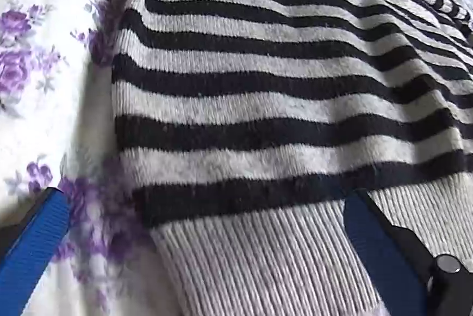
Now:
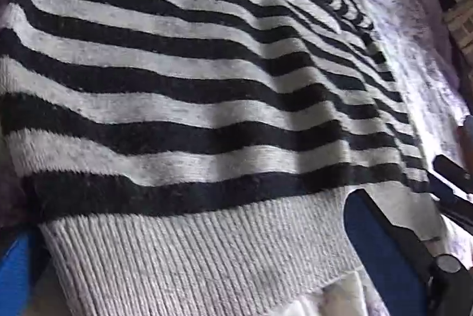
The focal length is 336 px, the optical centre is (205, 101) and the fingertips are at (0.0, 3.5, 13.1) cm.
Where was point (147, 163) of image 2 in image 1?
[270, 157]
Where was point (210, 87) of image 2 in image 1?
[324, 84]
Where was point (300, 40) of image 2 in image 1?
[403, 35]
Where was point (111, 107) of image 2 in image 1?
[231, 108]
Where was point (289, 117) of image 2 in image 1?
[401, 109]
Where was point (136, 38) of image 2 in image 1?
[248, 44]
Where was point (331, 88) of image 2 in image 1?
[438, 78]
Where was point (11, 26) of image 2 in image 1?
[125, 51]
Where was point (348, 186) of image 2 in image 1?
[463, 173]
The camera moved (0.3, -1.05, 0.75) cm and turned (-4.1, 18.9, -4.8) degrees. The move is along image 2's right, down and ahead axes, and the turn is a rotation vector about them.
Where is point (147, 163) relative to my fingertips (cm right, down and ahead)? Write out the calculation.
In image 1: (270, 157)
Lens distortion: small
Corrected for the turn = (270, 157) rotated by (4.1, -18.9, 4.8) degrees = (154, 133)
Parallax in y = 133 - 163 = -30 px
Pixels from centre = 133 - 101 = 32 px
Depth = (focal length × move down - pixels from centre × move ahead) / parallax = (336 × (-1.05) - 32 × 0.75) / (-30) = (-352.8 - 24) / (-30) = -376.8 / (-30) = 12.6 cm
Right of the camera = (x - centre x) × depth / focal length = (147 - 205) × 12.6 / 336 = -2.2 cm
Down from the camera = (y - centre y) × depth / focal length = (163 - 101) × 12.6 / 336 = 2.3 cm
From the fingertips = (right, down, depth) - fingertips = (-2.2, 2.3, 12.6) - (0.0, 3.5, 13.1) = (-2.2, -1.2, -0.5) cm
Between the fingers? maybe
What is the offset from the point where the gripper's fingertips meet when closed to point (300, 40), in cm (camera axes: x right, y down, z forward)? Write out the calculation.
In image 1: (403, 35)
Lens distortion: too large to triangulate
Estimated depth ≈ 24.0 cm
Right of the camera ≈ 7.1 cm
Down from the camera ≈ -4.5 cm
From the fingertips = (right, down, depth) - fingertips = (7.1, -4.5, 24.0) - (0.0, 3.5, 13.1) = (7.1, -8.0, 10.9) cm
Between the fingers? no
